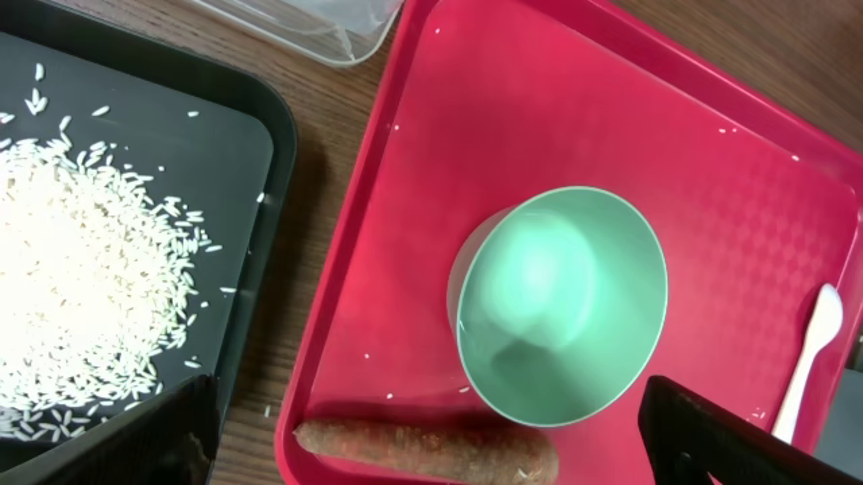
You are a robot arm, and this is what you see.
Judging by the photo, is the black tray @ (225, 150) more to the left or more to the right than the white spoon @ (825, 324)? left
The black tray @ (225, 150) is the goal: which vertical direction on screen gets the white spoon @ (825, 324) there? up
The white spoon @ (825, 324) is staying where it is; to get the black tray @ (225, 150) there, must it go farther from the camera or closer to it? farther
